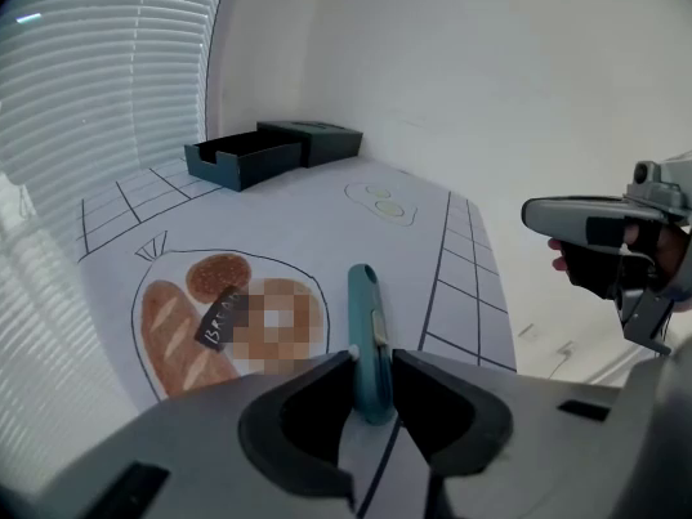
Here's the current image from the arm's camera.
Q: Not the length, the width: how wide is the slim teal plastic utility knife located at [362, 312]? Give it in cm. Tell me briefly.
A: The slim teal plastic utility knife located at [362, 312] is roughly 2.1 cm across.
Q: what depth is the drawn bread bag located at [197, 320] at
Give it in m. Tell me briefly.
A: The drawn bread bag located at [197, 320] has a depth from the camera of 0.099 m.
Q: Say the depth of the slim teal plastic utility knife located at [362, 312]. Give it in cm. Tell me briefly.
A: The slim teal plastic utility knife located at [362, 312] is at a depth of 11.6 cm.
